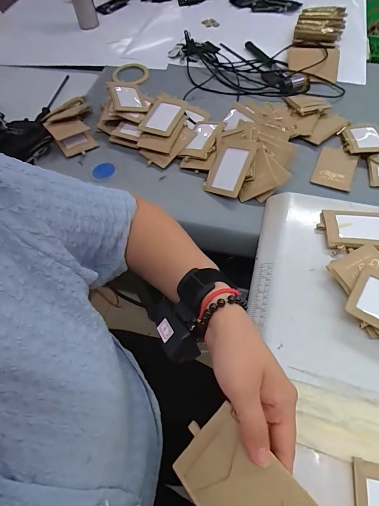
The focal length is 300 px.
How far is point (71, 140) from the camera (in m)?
0.63
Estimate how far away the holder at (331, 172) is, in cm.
58.7
